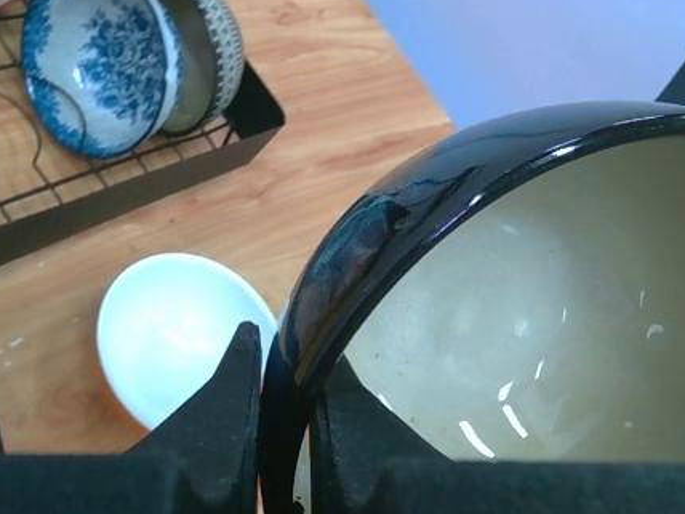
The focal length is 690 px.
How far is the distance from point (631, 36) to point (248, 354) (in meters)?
0.733

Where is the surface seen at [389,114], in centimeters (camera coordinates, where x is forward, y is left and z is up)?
(74.6, -4.9, 15.3)

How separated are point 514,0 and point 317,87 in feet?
0.893

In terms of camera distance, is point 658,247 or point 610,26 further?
point 610,26

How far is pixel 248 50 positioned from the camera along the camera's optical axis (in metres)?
0.645

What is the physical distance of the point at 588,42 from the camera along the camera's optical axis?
76.3 centimetres

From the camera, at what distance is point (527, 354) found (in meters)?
0.159

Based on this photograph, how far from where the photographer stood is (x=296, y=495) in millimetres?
99

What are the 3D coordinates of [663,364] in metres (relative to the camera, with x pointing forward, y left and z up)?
(0.157, -0.070, -0.024)

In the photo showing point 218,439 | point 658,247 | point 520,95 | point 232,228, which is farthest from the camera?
point 520,95

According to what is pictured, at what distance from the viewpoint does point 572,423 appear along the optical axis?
16.2 centimetres

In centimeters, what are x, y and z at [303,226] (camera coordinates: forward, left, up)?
(57.0, 3.3, 2.5)

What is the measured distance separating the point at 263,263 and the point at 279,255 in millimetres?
19

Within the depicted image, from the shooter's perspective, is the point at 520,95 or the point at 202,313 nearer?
the point at 202,313

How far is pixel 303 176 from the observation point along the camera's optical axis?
60.2cm

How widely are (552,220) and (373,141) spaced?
0.567 meters

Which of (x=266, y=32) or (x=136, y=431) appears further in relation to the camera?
(x=266, y=32)

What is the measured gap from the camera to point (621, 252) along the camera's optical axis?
147mm

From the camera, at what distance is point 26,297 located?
0.389 m

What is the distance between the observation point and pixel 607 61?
75.6 cm

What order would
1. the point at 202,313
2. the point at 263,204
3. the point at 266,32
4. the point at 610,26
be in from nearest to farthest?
the point at 202,313
the point at 263,204
the point at 266,32
the point at 610,26

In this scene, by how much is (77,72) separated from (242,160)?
134mm

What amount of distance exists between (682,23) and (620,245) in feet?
2.199
